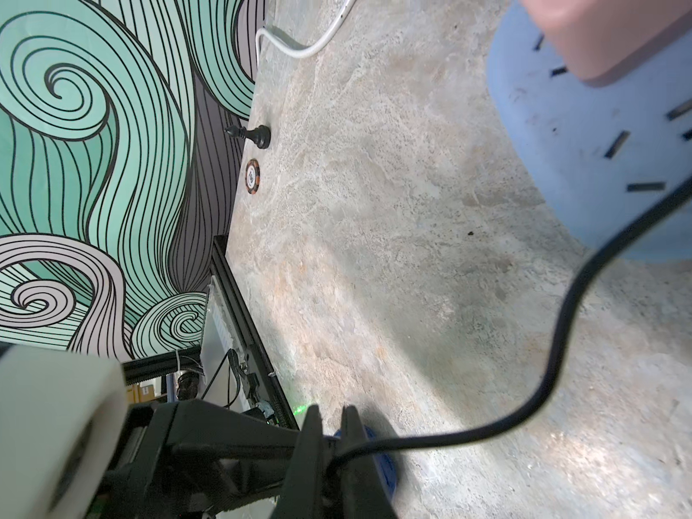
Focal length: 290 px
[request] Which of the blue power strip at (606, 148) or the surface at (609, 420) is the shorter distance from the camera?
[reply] The blue power strip at (606, 148)
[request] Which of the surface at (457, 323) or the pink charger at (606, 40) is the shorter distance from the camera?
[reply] The pink charger at (606, 40)
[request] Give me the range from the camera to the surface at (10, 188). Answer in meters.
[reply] ~0.305 meters
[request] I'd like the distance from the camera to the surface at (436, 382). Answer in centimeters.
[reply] ~16.8 centimeters
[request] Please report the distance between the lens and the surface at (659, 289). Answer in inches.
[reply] ~4.1 inches
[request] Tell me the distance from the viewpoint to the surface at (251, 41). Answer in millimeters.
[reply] ~351 millimeters
